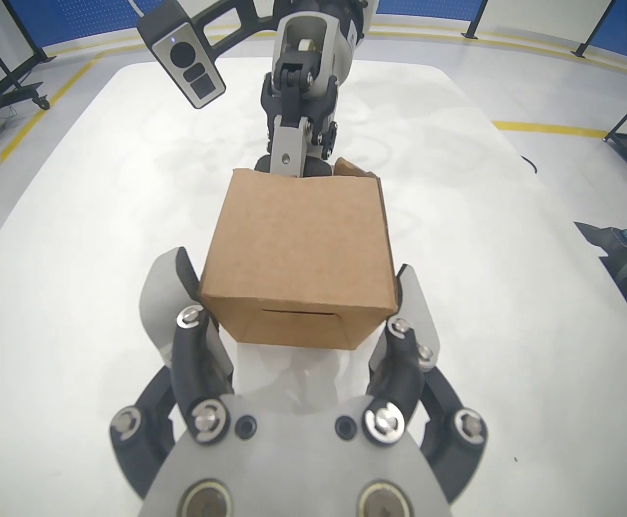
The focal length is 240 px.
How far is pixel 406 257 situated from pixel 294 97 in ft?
0.49

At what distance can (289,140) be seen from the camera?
0.14 metres

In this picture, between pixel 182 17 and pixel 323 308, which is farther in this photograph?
pixel 182 17

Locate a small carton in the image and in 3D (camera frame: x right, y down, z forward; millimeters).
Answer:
(299,240), at (0, -10, 103)

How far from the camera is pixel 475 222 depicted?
0.734 feet

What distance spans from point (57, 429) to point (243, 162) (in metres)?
0.27

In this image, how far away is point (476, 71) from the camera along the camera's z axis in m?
1.79

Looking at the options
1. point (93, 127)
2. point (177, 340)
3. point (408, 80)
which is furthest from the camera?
point (408, 80)

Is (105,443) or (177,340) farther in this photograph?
(105,443)

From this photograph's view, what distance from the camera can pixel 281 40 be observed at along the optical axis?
0.14m

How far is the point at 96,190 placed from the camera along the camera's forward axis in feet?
0.76

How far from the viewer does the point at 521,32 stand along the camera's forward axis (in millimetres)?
2310

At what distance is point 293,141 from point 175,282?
0.353 ft

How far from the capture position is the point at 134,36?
6.936 ft

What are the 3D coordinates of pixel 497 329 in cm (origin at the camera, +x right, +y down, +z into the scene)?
(15.0, 5.0, 17.0)

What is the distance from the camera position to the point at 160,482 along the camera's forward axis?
0.05 meters

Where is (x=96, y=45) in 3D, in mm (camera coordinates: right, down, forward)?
(-2084, -2230, 2112)

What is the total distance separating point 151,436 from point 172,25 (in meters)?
0.22
